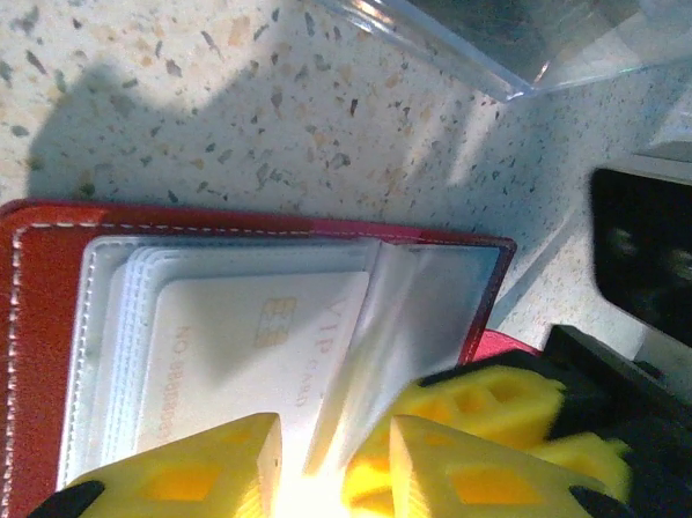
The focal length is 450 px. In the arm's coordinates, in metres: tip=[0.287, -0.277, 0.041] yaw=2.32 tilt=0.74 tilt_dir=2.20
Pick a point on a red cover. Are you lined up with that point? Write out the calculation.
Red cover: at (36, 238)
Where the gripper would land if lowered straight down: (279, 386)
Offset right in the picture ≈ -0.035 m
Offset up in the picture ≈ 0.049 m
Picture right, in the arm's axes = (cos(yaw), sin(yaw)) = (cos(2.32), sin(2.32)) = (-0.681, 0.732)
Picture up, in the arm's axes = (-sin(yaw), cos(yaw)) = (-0.732, -0.681)
Move = offset right × picture right + offset up × picture up = -0.035 × (-0.681, 0.732) + 0.049 × (-0.732, -0.681) = (-0.012, -0.059) m
Target = tip + move = (0.287, -0.277) + (-0.012, -0.059) = (0.275, -0.336) m
Distance to move = √((-0.012)² + (-0.059)²) = 0.060 m
Lined up (within 0.02 m)? 0.060 ≥ 0.02, so no
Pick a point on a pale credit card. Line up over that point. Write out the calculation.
Pale credit card: at (242, 347)
Where the gripper would land if lowered straight down: (279, 386)
Offset right in the picture ≈ -0.008 m
Offset up in the picture ≈ 0.017 m
Picture right, in the arm's axes = (cos(yaw), sin(yaw)) = (cos(2.32), sin(2.32)) = (-0.681, 0.732)
Picture up, in the arm's axes = (-sin(yaw), cos(yaw)) = (-0.732, -0.681)
Move = offset right × picture right + offset up × picture up = -0.008 × (-0.681, 0.732) + 0.017 × (-0.732, -0.681) = (-0.007, -0.017) m
Target = tip + move = (0.287, -0.277) + (-0.007, -0.017) = (0.280, -0.294) m
Distance to move = √((-0.007)² + (-0.017)²) = 0.018 m
Lined up before the move (within 0.02 m)? 0.018 < 0.02, so yes
